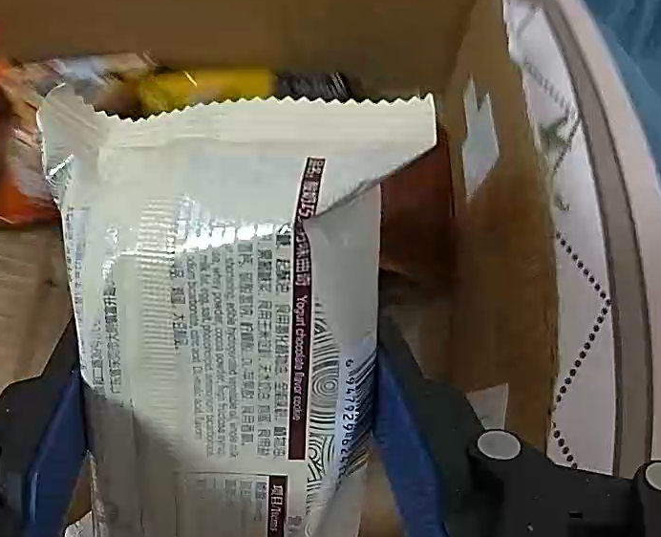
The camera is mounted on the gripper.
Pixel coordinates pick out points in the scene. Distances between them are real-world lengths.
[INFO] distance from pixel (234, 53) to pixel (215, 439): 0.22 m.
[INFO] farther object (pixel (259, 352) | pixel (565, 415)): Pixel (565, 415).
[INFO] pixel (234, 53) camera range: 0.27 m.
